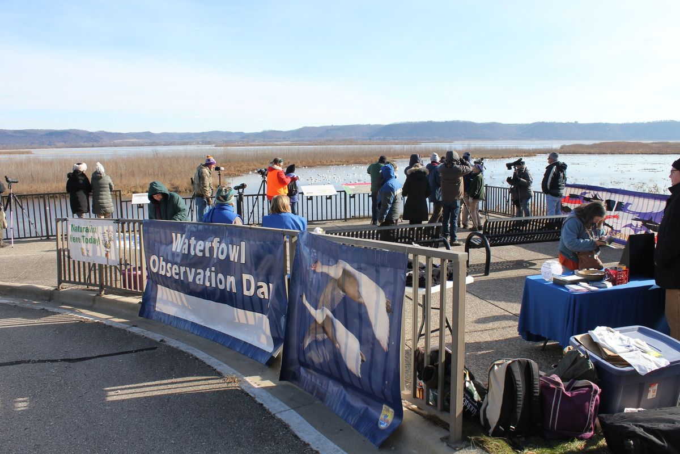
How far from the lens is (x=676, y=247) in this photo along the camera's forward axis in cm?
441

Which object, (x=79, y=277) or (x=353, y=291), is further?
(x=79, y=277)

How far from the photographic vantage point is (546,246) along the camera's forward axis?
10.7m

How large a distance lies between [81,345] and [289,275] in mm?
2758

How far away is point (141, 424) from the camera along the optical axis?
4.04 m

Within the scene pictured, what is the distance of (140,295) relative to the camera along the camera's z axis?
23.2 feet

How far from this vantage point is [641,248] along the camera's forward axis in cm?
551

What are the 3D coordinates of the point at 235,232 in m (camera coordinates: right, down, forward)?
(-1.08, 0.06, 5.39)

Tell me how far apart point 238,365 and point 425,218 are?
6.71 meters

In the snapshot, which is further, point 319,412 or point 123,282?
point 123,282

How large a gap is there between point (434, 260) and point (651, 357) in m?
3.80

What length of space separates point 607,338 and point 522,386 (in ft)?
3.11

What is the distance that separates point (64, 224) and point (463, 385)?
695cm

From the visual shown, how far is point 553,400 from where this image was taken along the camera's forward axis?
3.37m

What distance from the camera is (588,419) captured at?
3424mm

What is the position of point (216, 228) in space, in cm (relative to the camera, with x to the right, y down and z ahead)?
(-133, 2, 562)

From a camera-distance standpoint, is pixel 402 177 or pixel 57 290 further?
pixel 402 177

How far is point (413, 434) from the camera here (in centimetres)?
357

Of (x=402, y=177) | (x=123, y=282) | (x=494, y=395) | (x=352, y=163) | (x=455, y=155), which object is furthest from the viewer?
(x=352, y=163)

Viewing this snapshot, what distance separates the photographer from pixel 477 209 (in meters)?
12.9

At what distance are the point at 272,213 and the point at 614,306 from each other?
3600mm

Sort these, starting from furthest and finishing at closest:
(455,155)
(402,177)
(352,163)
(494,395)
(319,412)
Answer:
(352,163) > (402,177) > (455,155) > (319,412) > (494,395)

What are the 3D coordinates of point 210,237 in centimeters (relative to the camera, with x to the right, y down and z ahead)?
(-141, 11, 570)
